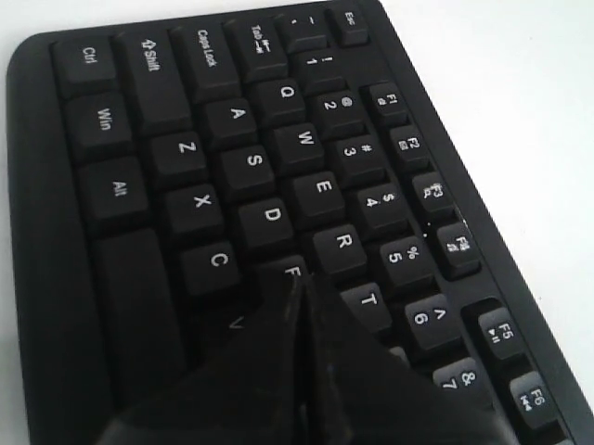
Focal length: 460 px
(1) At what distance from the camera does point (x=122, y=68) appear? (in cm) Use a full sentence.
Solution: From the look of it, point (x=122, y=68) is 14.9 centimeters from the camera.
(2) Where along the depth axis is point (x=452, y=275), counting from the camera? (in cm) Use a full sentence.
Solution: From the viewpoint of this photo, point (x=452, y=275) is 14.1 centimeters away.
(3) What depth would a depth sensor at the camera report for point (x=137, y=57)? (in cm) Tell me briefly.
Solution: Point (x=137, y=57) appears at a camera distance of 15.0 centimeters.
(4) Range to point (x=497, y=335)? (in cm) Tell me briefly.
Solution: The depth at point (x=497, y=335) is 13.4 centimeters.
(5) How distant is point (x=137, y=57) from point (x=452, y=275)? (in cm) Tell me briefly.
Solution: The 3D distance between point (x=452, y=275) and point (x=137, y=57) comes to 12.2 centimeters.
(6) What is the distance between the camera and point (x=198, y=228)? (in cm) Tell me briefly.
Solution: The z-distance from the camera to point (x=198, y=228) is 13.0 centimeters.
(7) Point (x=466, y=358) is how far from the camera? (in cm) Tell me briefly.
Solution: The distance between the lens and point (x=466, y=358) is 13.1 centimeters.
